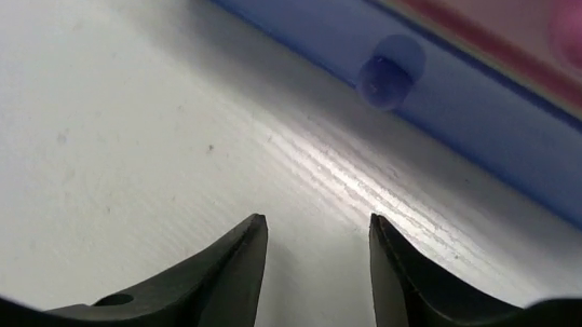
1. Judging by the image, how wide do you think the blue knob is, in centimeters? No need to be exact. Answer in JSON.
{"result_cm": 2}
